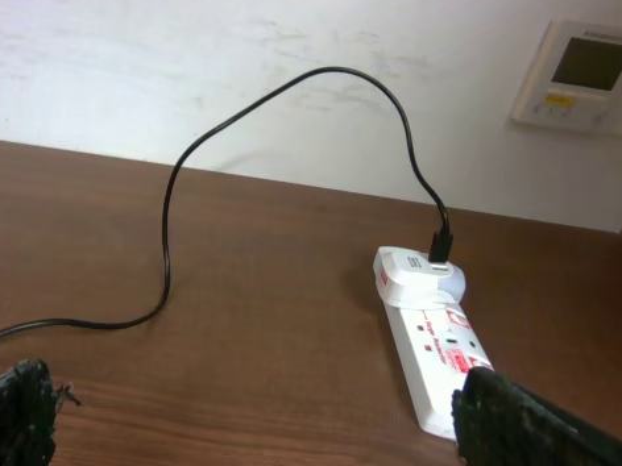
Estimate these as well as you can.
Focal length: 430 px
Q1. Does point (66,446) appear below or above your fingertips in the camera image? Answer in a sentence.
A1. In the camera image, point (66,446) is below the fingertips.

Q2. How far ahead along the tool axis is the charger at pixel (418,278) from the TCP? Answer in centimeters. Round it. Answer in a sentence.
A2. Projected onto the approach axis, the distance from the fingertips to the charger at pixel (418,278) comes to 24 centimeters.

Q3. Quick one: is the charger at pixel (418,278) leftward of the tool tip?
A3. nope

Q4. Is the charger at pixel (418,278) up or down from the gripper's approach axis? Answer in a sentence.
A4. For pointing at the charger at pixel (418,278), the required vertical shift in the tool frame is down.

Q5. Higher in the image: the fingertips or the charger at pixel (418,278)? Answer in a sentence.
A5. In the image, the charger at pixel (418,278) appears higher than the fingertips.

